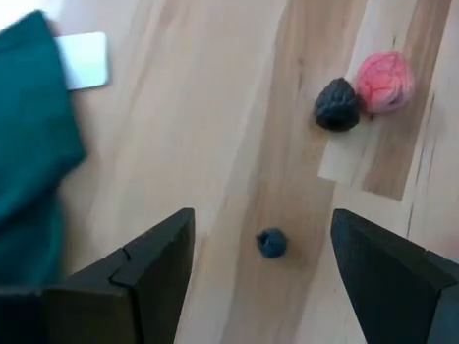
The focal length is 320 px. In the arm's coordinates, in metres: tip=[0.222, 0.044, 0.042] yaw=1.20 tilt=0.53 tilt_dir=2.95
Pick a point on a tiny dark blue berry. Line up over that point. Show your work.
Tiny dark blue berry: at (270, 243)
Where the gripper would land: (272, 225)
Offset right in the image ≈ -0.001 m
Offset up in the image ≈ -0.009 m
Image right, in the arm's axes = (cos(yaw), sin(yaw)) = (cos(1.20), sin(1.20)) = (0.362, 0.932)
Image up, in the arm's axes = (-sin(yaw), cos(yaw)) = (-0.932, 0.362)
Move = offset right × image right + offset up × image up = -0.001 × (0.362, 0.932) + (-0.009) × (-0.932, 0.362) = (0.008, -0.004) m
Target = tip + move = (0.222, 0.044) + (0.008, -0.004) = (0.230, 0.040) m
Length of the move = √(0.008² + (-0.004)²) = 0.009 m
Lined up before moving (within 0.02 m)? 0.009 < 0.02, so yes
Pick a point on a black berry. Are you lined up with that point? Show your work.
Black berry: at (336, 104)
Where the gripper would land: (272, 225)
Offset right in the image ≈ 0.033 m
Offset up in the image ≈ 0.058 m
Image right, in the arm's axes = (cos(yaw), sin(yaw)) = (cos(1.20), sin(1.20)) = (0.362, 0.932)
Image up, in the arm's axes = (-sin(yaw), cos(yaw)) = (-0.932, 0.362)
Move = offset right × image right + offset up × image up = 0.033 × (0.362, 0.932) + 0.058 × (-0.932, 0.362) = (-0.042, 0.052) m
Target = tip + move = (0.222, 0.044) + (-0.042, 0.052) = (0.180, 0.096) m
Length of the move = √((-0.042)² + 0.052²) = 0.067 m
Lined up (within 0.02 m)? 0.067 ≥ 0.02, so no
